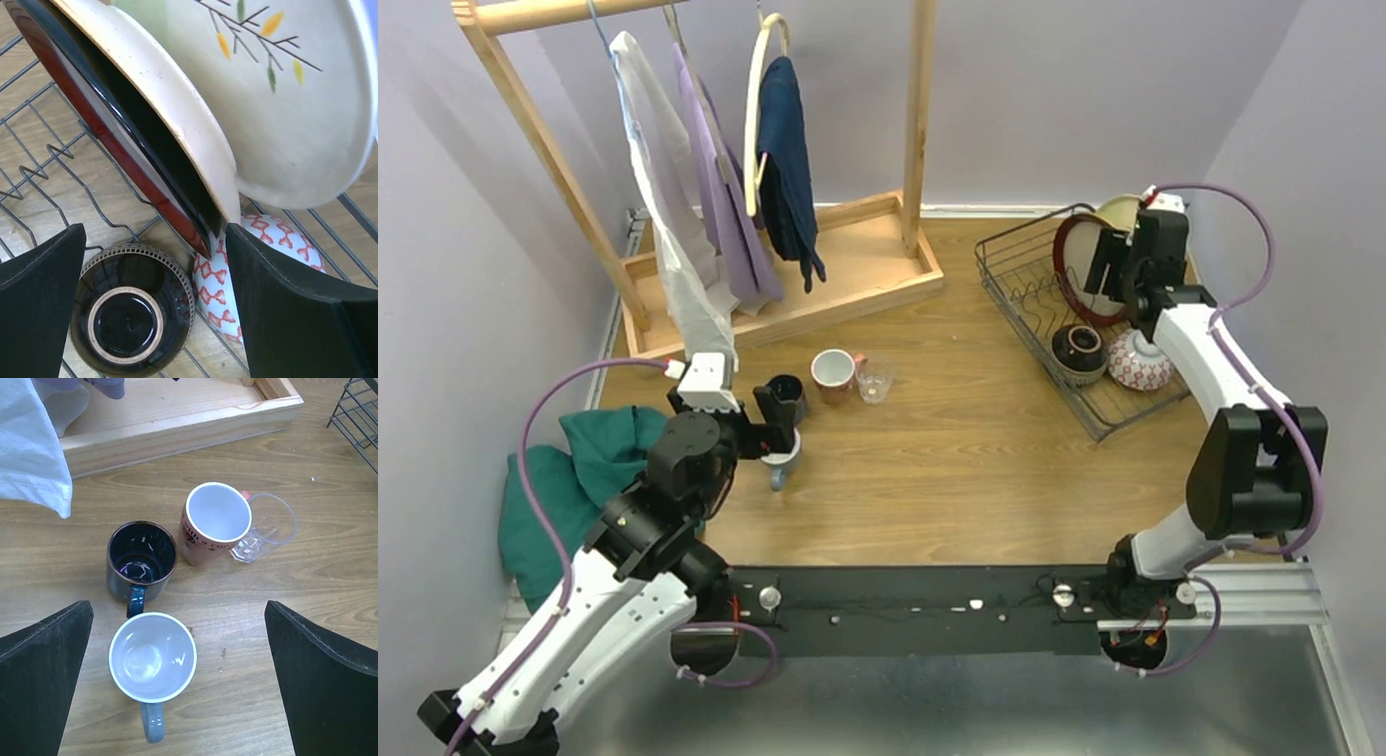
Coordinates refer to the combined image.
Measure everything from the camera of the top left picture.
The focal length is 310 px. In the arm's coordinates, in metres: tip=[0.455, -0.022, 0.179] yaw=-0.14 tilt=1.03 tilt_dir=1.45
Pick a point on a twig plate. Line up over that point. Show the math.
Twig plate: at (291, 102)
Where the gripper would land: (164, 235)
Gap right in the picture ≈ 0.071 m
Gap up in the picture ≈ 0.064 m
Picture right, in the arm's axes = (cos(yaw), sin(yaw)) = (cos(-0.14), sin(-0.14)) = (0.990, -0.140)
Picture up, in the arm's axes = (-sin(yaw), cos(yaw)) = (0.140, 0.990)
Move = gap right × picture right + gap up × picture up = 0.071 × (0.990, -0.140) + 0.064 × (0.140, 0.990) = (0.079, 0.053) m
Target = tip + move = (0.455, -0.022) + (0.079, 0.053) = (0.534, 0.031) m
Length of the move = √(0.079² + 0.053²) = 0.095 m
Lined up already (within 0.02 m)? 0.095 ≥ 0.02, so no
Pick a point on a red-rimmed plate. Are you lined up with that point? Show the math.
Red-rimmed plate: at (157, 118)
Where the gripper would land: (164, 235)
Gap right in the picture ≈ 0.003 m
Gap up in the picture ≈ 0.043 m
Picture right, in the arm's axes = (cos(yaw), sin(yaw)) = (cos(-0.14), sin(-0.14)) = (0.990, -0.140)
Picture up, in the arm's axes = (-sin(yaw), cos(yaw)) = (0.140, 0.990)
Move = gap right × picture right + gap up × picture up = 0.003 × (0.990, -0.140) + 0.043 × (0.140, 0.990) = (0.009, 0.042) m
Target = tip + move = (0.455, -0.022) + (0.009, 0.042) = (0.464, 0.020) m
Length of the move = √(0.009² + 0.042²) = 0.043 m
Lined up (within 0.02 m)? 0.043 ≥ 0.02, so no
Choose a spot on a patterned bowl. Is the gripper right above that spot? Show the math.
Patterned bowl: at (213, 285)
Where the gripper would land: (164, 235)
Gap right in the picture ≈ 0.040 m
Gap up in the picture ≈ -0.040 m
Picture right, in the arm's axes = (cos(yaw), sin(yaw)) = (cos(-0.14), sin(-0.14)) = (0.990, -0.140)
Picture up, in the arm's axes = (-sin(yaw), cos(yaw)) = (0.140, 0.990)
Move = gap right × picture right + gap up × picture up = 0.040 × (0.990, -0.140) + (-0.040) × (0.140, 0.990) = (0.034, -0.045) m
Target = tip + move = (0.455, -0.022) + (0.034, -0.045) = (0.489, -0.067) m
Length of the move = √(0.034² + (-0.045)²) = 0.056 m
Lined up (within 0.02 m)? 0.056 ≥ 0.02, so no
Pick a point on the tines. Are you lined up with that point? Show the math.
Tines: at (14, 185)
Where the gripper would land: (164, 235)
Gap right in the picture ≈ -0.154 m
Gap up in the picture ≈ 0.051 m
Picture right, in the arm's axes = (cos(yaw), sin(yaw)) = (cos(-0.14), sin(-0.14)) = (0.990, -0.140)
Picture up, in the arm's axes = (-sin(yaw), cos(yaw)) = (0.140, 0.990)
Move = gap right × picture right + gap up × picture up = -0.154 × (0.990, -0.140) + 0.051 × (0.140, 0.990) = (-0.145, 0.072) m
Target = tip + move = (0.455, -0.022) + (-0.145, 0.072) = (0.310, 0.050) m
Length of the move = √((-0.145)² + 0.072²) = 0.162 m
Lined up (within 0.02 m)? 0.162 ≥ 0.02, so no
